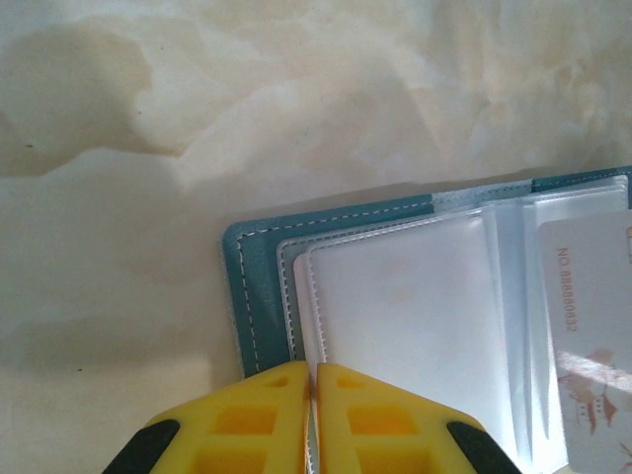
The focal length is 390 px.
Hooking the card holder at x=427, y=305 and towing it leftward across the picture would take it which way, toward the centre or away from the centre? Toward the centre.
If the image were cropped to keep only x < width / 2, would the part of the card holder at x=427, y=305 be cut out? Yes.
